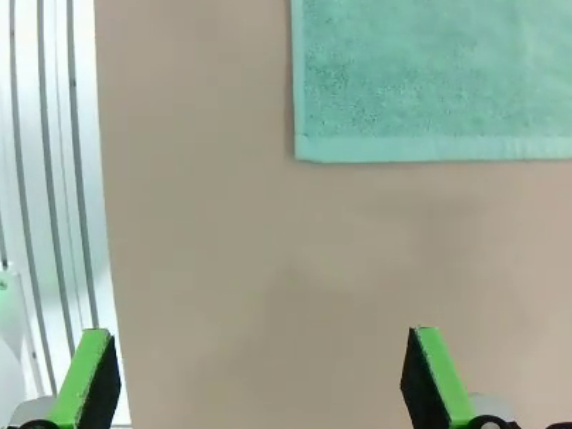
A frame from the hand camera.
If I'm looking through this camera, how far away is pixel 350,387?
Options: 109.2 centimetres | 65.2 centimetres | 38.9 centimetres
38.9 centimetres
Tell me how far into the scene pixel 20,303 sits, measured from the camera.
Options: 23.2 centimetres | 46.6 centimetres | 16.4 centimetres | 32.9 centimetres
46.6 centimetres
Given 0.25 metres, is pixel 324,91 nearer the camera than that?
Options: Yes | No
No
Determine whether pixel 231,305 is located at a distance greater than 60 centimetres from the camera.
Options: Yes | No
No
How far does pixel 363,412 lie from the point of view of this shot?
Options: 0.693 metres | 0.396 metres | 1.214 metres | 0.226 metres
0.396 metres
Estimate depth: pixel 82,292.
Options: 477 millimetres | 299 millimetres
477 millimetres
